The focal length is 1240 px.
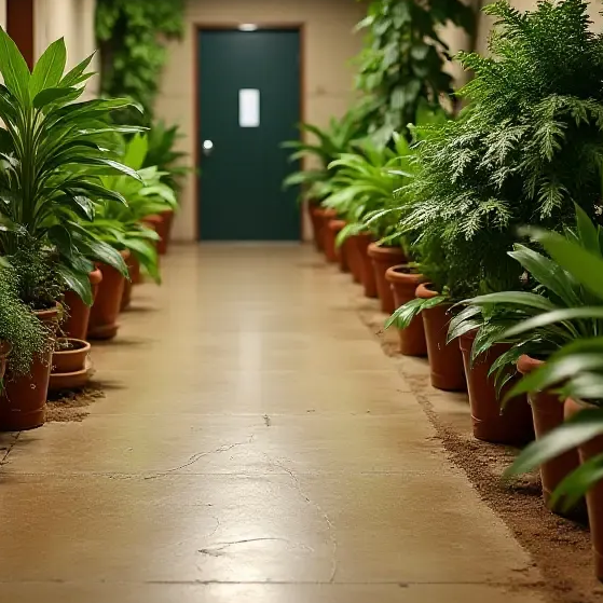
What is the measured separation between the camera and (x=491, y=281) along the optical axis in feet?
13.6

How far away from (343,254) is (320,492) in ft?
18.6

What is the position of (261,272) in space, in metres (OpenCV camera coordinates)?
(-0.30, -0.22, 9.19)

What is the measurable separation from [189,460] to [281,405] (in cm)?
86

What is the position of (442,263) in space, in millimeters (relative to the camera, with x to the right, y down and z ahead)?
(524, -141, 4625)

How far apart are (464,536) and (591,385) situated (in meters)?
1.07

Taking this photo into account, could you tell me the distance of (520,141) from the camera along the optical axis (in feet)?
13.2

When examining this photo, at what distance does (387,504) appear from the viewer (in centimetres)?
355

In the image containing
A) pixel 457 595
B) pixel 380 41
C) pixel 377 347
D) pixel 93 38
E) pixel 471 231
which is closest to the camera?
pixel 457 595

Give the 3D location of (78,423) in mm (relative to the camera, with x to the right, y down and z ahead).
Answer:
(-805, 439, 4475)

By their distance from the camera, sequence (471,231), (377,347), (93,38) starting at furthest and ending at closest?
(93,38) > (377,347) > (471,231)

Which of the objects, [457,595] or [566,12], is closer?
[457,595]

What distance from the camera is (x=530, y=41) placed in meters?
4.17

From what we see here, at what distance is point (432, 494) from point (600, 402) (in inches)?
32.0

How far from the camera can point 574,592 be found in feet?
9.42

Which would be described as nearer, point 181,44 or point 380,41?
point 380,41

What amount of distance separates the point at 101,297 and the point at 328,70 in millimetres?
5563

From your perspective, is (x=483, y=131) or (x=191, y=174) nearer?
(x=483, y=131)

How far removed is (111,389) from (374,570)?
7.38 ft

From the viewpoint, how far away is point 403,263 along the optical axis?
6828 millimetres

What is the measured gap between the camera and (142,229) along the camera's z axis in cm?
632

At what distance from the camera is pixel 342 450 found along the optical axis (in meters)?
4.15

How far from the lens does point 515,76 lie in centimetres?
419
